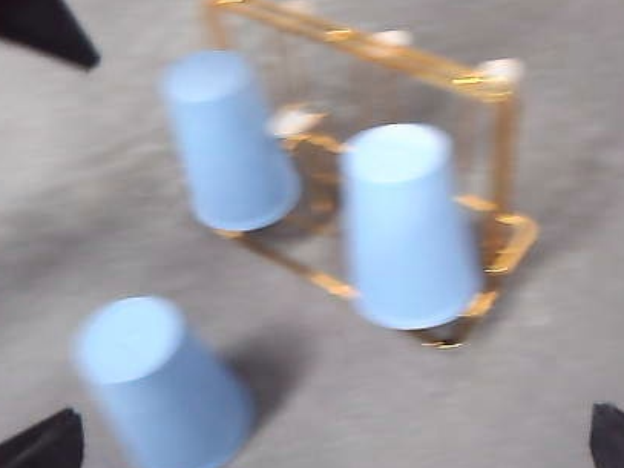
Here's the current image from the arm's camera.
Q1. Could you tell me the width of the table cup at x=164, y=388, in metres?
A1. 0.076

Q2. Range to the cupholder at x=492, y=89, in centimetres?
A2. 37.5

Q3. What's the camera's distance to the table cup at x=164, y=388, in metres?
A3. 0.379

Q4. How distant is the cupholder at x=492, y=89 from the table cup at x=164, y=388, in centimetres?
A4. 24.2

